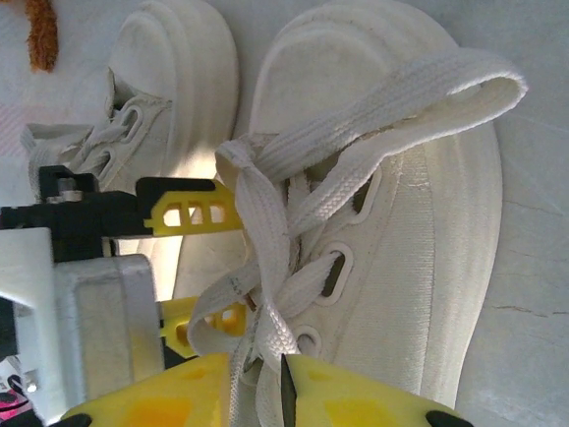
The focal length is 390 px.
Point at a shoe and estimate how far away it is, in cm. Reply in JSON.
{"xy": [363, 174], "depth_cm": 12.4}
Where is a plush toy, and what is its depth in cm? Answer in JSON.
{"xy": [41, 53], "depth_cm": 37.8}
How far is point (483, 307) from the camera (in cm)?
16.0
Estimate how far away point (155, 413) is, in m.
0.071
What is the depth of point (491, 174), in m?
0.139
